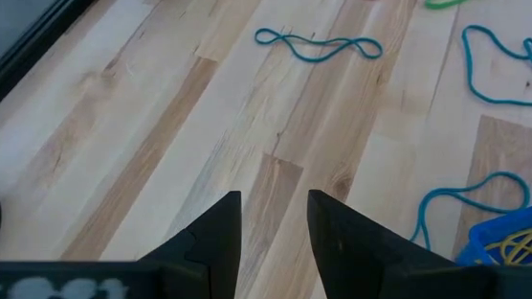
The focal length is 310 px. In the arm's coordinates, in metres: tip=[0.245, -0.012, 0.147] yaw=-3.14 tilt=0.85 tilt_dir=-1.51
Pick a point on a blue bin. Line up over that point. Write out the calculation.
Blue bin: at (490, 232)
Going straight down, the gripper lands at: (275, 269)
Error right in the picture ≈ 0.139 m
Error up in the picture ≈ 0.014 m
Picture right, in the arm's axes = (cos(yaw), sin(yaw)) = (cos(-3.14), sin(-3.14)) = (-1.000, -0.002)
Picture up, in the arm's axes = (-sin(yaw), cos(yaw)) = (0.002, -1.000)
Move = error right × picture right + error up × picture up = 0.139 × (-1.000, -0.002) + 0.014 × (0.002, -1.000) = (-0.139, -0.014) m
Target = tip + move = (0.245, -0.012) + (-0.139, -0.014) = (0.106, -0.026) m
Length of the move = √((-0.139)² + (-0.014)²) = 0.140 m
Lined up to begin with (within 0.02 m)? 0.140 ≥ 0.02, so no
